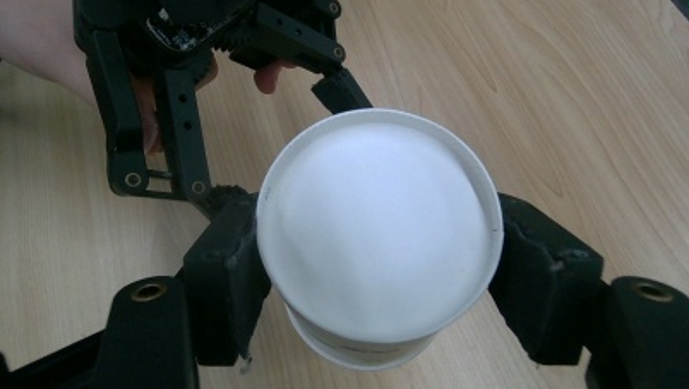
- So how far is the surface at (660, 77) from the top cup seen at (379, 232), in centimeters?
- I'd say 35.5 cm.
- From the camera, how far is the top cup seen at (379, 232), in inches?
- I'd estimate 3.2 in.
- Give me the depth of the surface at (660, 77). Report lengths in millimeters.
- 307 mm or so.
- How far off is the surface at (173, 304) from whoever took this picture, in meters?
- Depth: 0.063 m.
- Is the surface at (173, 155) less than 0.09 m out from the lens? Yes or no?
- No.
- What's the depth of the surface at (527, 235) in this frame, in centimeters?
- The camera is 7.8 cm from the surface at (527, 235).
